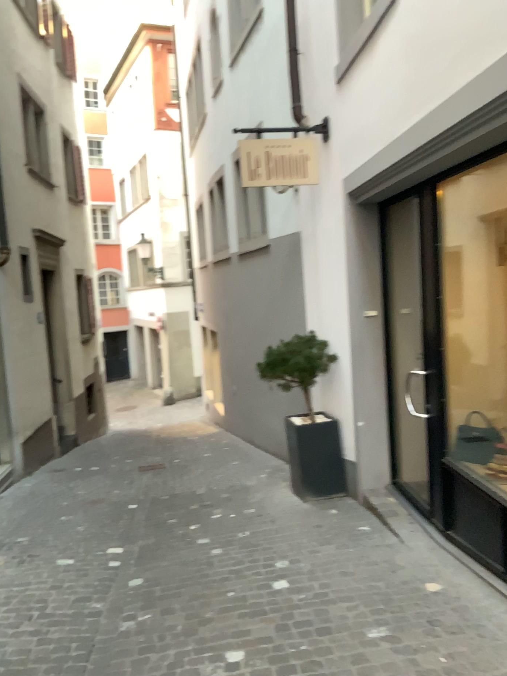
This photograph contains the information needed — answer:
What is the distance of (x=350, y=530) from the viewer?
4.16 m

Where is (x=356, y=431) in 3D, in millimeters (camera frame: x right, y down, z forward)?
(848, 766, 4879)

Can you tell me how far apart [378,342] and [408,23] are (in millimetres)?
2325

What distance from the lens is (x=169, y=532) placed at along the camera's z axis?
4.47 meters

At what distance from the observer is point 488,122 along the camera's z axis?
2823 mm

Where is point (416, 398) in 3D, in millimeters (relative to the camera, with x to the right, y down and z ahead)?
(1297, 475, 4690)

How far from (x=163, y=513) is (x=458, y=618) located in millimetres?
2831

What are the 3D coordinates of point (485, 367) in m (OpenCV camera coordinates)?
(1.46, 0.19, 3.71)

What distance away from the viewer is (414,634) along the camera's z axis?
264 centimetres

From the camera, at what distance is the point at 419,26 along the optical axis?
335 centimetres

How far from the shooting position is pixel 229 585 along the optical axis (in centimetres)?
340

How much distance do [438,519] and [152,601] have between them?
1.99 m

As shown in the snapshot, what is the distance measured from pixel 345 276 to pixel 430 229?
3.79 ft

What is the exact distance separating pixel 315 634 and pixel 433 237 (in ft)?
7.70

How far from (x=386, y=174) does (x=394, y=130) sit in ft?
1.34

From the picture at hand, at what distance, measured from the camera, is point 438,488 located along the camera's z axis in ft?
13.3

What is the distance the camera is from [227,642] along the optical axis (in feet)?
8.97

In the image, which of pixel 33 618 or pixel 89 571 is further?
pixel 89 571

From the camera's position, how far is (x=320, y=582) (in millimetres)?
3299
